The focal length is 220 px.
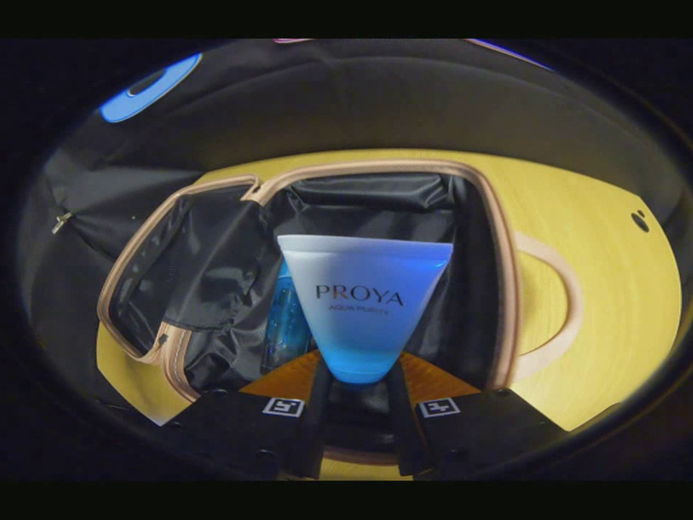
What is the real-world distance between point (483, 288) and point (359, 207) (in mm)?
160

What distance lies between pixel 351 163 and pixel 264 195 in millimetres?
98

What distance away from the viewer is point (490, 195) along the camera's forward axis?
0.14 meters

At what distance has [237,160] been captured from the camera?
43.4cm

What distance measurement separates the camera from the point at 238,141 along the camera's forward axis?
1.192 feet

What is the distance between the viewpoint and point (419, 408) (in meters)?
0.06

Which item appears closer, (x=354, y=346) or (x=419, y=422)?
(x=419, y=422)

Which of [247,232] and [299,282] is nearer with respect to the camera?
[299,282]

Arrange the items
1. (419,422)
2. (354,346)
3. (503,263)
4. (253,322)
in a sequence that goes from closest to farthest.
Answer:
(419,422)
(354,346)
(503,263)
(253,322)

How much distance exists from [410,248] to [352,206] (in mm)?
187

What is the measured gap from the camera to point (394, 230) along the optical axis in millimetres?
219

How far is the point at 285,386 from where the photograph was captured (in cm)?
8.3

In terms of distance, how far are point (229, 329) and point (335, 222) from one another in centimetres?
16.7

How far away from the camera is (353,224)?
231 mm

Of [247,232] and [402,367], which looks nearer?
[402,367]

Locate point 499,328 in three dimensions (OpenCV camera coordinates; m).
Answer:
(0.088, 0.043, 0.096)

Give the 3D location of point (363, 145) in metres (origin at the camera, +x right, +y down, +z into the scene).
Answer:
(0.030, -0.254, 0.366)

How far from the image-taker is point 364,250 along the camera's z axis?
64 millimetres

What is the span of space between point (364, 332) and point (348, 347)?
0.01 meters

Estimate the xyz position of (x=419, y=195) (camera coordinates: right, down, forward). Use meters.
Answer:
(0.073, -0.076, 0.205)

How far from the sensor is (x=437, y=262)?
64mm

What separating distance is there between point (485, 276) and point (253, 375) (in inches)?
8.46

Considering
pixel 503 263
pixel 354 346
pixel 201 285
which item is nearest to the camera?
pixel 354 346
